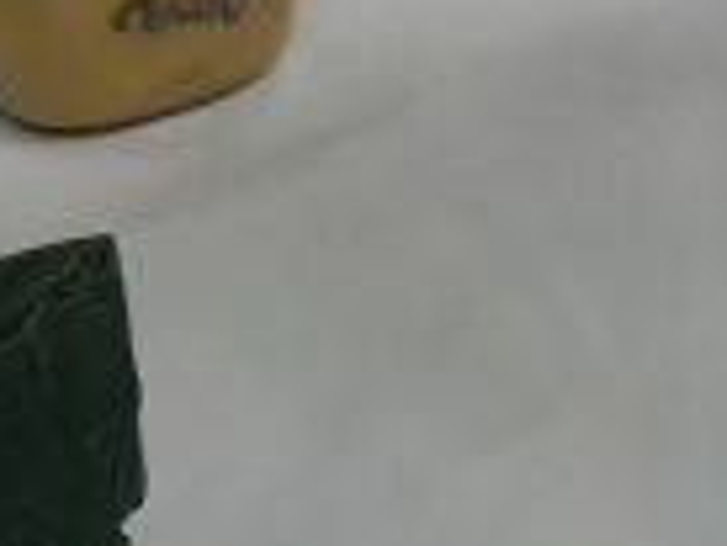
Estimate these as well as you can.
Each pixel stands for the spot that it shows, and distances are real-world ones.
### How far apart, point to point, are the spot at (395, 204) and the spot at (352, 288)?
I get 3.0 centimetres.

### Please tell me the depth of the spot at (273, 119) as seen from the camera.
Close to 29.3 centimetres.

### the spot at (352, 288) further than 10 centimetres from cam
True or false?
True.

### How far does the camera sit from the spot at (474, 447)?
Its depth is about 22.6 centimetres.

